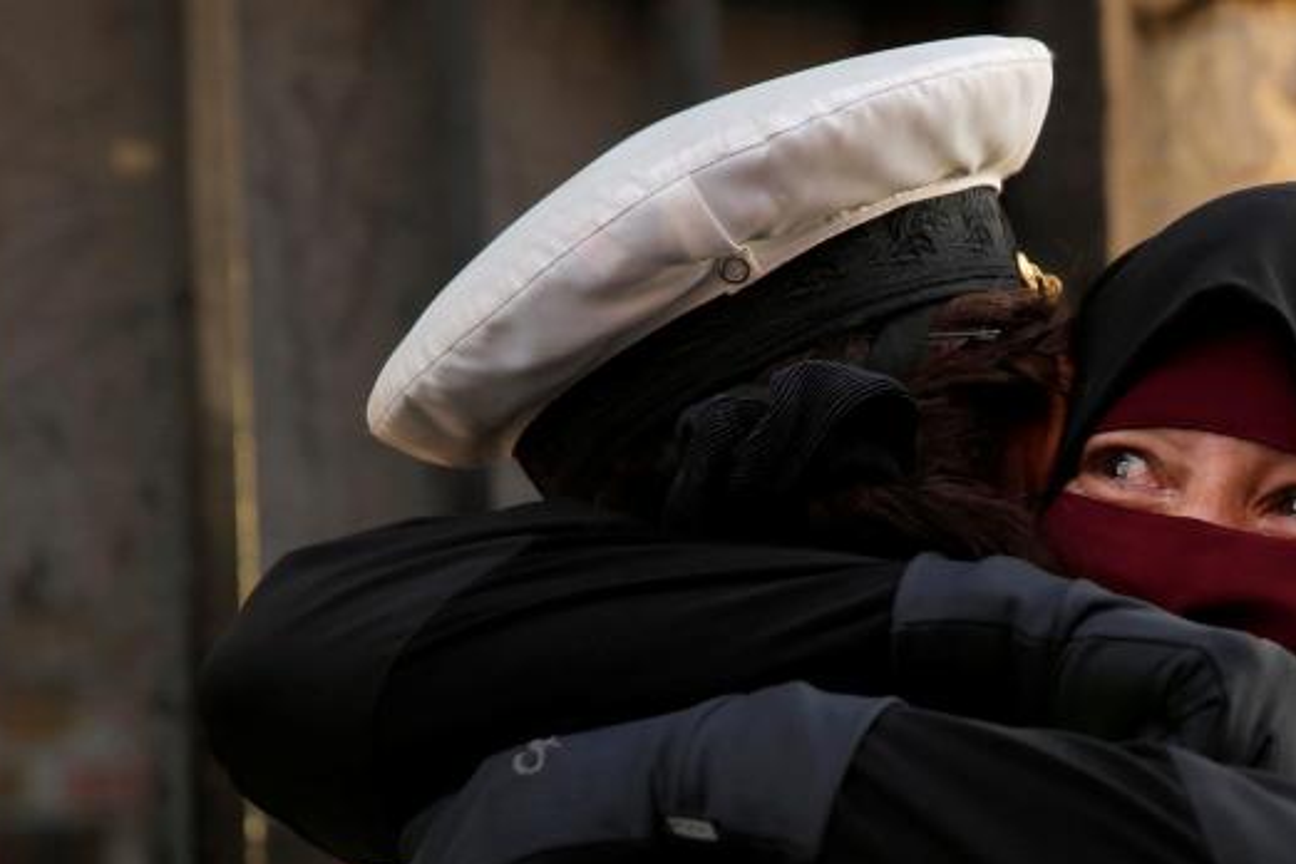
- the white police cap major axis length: 0.29 m
